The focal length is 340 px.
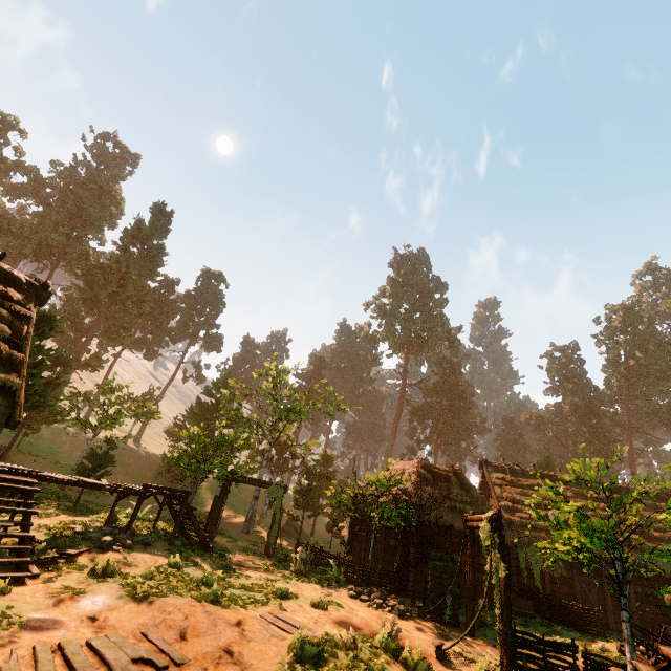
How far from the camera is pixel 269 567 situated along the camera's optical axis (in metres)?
14.9

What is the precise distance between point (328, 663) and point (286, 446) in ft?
118

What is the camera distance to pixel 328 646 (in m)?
7.15

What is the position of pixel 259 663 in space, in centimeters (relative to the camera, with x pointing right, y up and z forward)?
(-145, -624, 639)

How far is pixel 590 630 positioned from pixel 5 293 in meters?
25.9

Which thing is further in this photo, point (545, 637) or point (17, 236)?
point (17, 236)

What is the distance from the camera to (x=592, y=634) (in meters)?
14.6

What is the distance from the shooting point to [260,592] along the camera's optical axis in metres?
10.7

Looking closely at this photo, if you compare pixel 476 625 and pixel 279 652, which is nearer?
pixel 279 652

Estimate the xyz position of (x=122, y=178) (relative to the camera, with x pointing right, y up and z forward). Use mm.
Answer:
(-35871, 26352, 56406)

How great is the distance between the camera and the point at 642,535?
1903 cm

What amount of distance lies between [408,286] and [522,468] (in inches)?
1880

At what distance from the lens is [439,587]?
41.5 feet

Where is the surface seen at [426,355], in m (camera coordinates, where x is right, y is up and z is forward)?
(18.62, -4.20, 68.88)

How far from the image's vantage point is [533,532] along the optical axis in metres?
18.8

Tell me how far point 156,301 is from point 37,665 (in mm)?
51452

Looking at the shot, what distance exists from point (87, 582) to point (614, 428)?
74.8 m

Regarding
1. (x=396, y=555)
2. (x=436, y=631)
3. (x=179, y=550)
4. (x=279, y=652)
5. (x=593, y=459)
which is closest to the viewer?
(x=279, y=652)

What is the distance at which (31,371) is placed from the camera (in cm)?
1862

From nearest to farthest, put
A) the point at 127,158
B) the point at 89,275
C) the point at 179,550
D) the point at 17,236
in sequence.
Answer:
the point at 179,550
the point at 17,236
the point at 89,275
the point at 127,158

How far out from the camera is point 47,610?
6.93m

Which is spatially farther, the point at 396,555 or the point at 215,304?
the point at 215,304

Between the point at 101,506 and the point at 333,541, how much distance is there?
23474 millimetres
